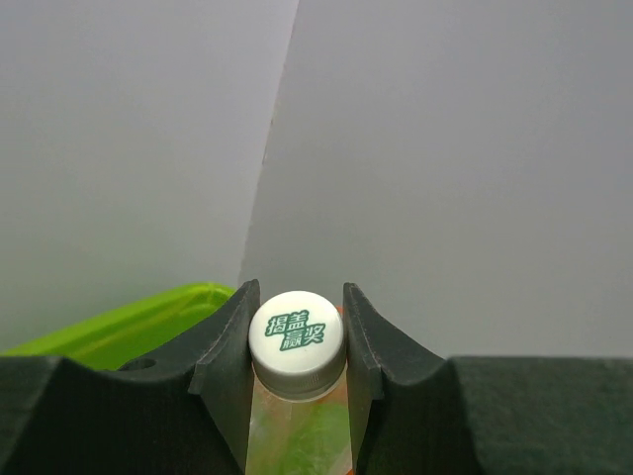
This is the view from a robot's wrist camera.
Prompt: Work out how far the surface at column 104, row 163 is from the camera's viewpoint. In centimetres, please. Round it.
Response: ~33 centimetres

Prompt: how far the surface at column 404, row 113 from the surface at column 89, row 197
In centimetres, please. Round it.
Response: ~32 centimetres

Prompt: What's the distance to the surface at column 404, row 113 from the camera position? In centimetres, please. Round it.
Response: ~43 centimetres

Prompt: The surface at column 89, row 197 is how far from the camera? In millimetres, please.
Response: ~325 millimetres

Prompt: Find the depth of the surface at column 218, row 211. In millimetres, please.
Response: ~479 millimetres

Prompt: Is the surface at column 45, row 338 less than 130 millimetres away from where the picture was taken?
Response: no

